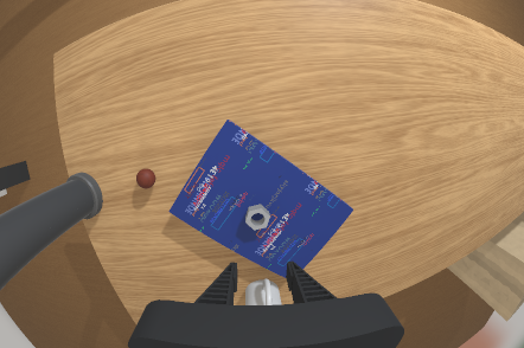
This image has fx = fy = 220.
(1) Hey, is the hand aimed at the book located at column 267, row 184 to within about 4.5 centimeters? Write 1 for yes and 0 for no.
Solution: 1
(2) Where is the ball located at column 146, row 178 relative to my fingertips, in my own frame in cm? No need to be exact.
Solution: left by 17 centimeters / up by 3 centimeters / forward by 16 centimeters
(3) To line the tool tip up with point column 263, row 50, do you move up or down in the image?
Solution: up
